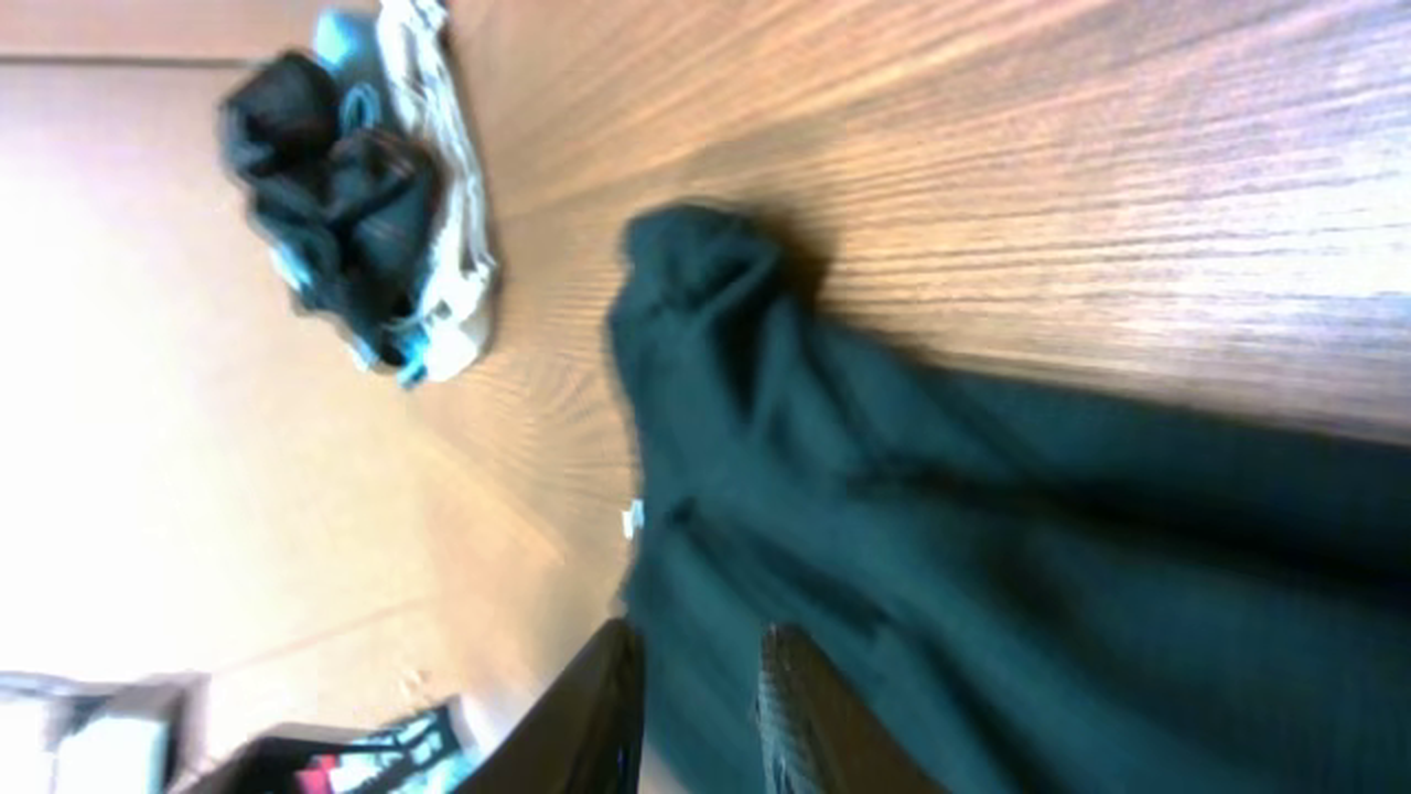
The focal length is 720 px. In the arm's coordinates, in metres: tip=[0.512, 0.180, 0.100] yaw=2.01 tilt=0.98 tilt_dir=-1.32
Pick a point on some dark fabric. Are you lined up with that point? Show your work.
Dark fabric: at (1085, 572)
Spot straight below the gripper: (1112, 484)
Error right in the picture ≈ 0.002 m
Error up in the picture ≈ -0.017 m
Picture right, in the arm's axes = (cos(yaw), sin(yaw)) = (cos(2.01), sin(2.01)) = (-0.425, 0.905)
Picture up, in the arm's axes = (-sin(yaw), cos(yaw)) = (-0.905, -0.425)
Move = error right · picture right + error up · picture up = 0.002 · (-0.425, 0.905) + (-0.017) · (-0.905, -0.425) = (0.015, 0.009) m
Target = tip + move = (0.512, 0.180) + (0.015, 0.009) = (0.527, 0.189) m
Distance to move = √(0.015² + 0.009²) = 0.017 m
Lined up (within 0.02 m)? 0.017 < 0.02, so yes
